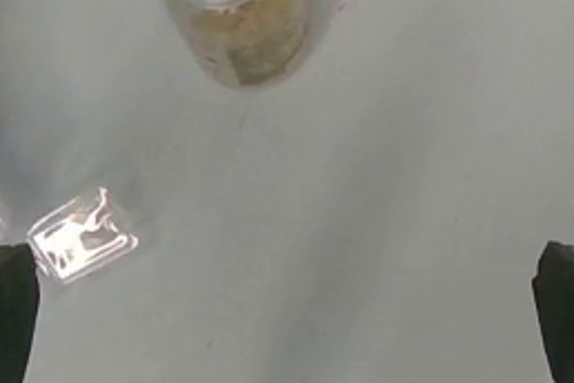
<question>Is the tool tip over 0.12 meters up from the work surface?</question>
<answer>Yes</answer>
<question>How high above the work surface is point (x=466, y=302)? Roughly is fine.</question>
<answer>0.00 meters</answer>
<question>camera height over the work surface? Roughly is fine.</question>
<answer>0.35 meters</answer>
